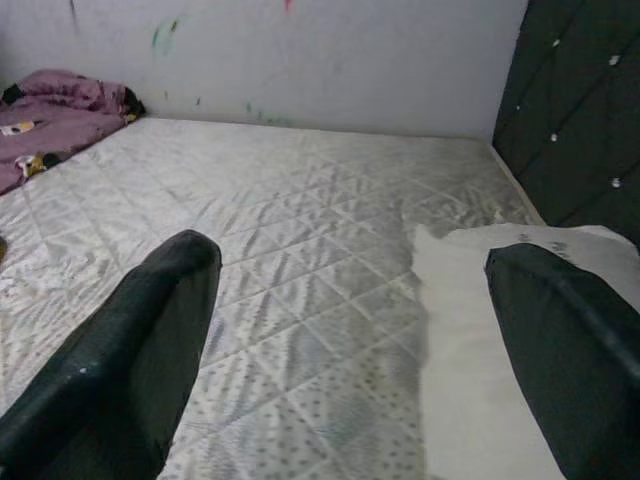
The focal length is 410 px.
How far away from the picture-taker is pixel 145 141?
1.318m

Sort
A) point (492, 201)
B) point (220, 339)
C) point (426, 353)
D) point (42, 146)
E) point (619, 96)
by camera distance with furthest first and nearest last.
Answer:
point (42, 146)
point (492, 201)
point (619, 96)
point (220, 339)
point (426, 353)

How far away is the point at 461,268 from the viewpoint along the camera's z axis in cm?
59.5

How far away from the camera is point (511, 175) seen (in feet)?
3.787

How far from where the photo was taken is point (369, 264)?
0.801 meters

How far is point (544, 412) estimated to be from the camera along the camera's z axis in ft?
0.263

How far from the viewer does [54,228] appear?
87.5 centimetres

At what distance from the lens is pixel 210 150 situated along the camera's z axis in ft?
4.148

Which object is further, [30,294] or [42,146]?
[42,146]

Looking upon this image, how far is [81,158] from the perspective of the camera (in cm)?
119.4

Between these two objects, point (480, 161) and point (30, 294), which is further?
point (480, 161)

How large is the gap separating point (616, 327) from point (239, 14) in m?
1.487

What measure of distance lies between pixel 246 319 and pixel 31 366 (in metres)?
0.302

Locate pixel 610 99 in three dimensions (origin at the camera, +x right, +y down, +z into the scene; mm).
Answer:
(531, -251, 748)

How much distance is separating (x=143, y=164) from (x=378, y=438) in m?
0.990

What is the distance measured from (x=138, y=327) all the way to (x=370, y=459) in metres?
0.495

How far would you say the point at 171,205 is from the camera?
0.966m

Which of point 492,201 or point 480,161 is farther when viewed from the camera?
point 480,161

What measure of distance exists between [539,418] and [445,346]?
0.433 meters

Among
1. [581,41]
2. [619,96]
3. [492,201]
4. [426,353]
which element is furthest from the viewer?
[492,201]

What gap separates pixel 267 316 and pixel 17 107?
54.65 inches

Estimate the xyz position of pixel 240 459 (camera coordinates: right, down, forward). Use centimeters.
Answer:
(-9.3, 26.0, 47.5)

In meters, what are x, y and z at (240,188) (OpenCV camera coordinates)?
(-0.206, -0.123, 1.051)
